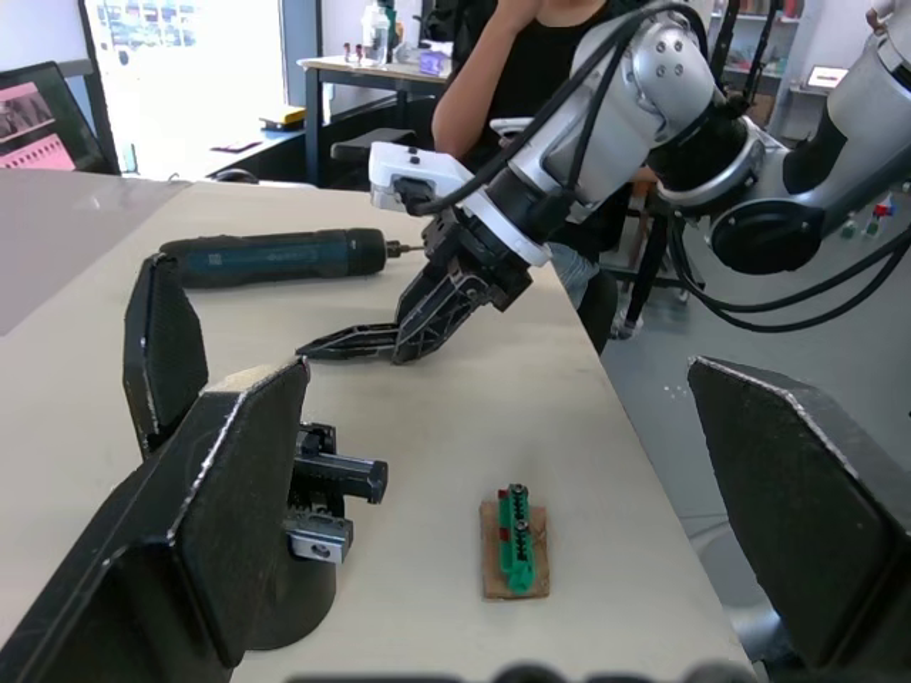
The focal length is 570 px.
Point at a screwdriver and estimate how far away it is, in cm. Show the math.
Position in the image: (209, 262)
Endpoints: (290, 234), (293, 279)
Size in the image = sqrt((293 - 290)^2 + (279 - 234)^2) = 45 px
Physical size ≈ 3.4 cm
Distance = focal length * physical size / size in the image = 570 * 3.4 / 45 = 43.1 cm
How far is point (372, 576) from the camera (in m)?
0.227
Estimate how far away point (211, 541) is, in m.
0.064
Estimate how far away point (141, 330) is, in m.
0.158
